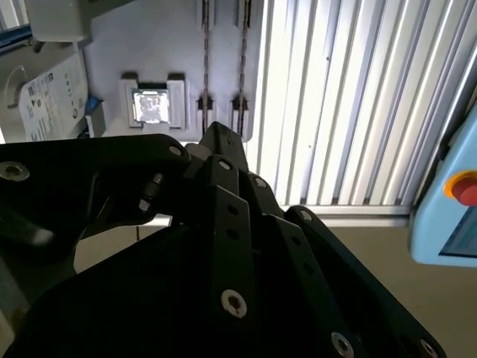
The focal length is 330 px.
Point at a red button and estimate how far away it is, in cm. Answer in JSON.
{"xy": [464, 189], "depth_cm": 33.7}
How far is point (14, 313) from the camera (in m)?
0.067
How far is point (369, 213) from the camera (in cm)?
42.7
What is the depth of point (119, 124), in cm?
35.9
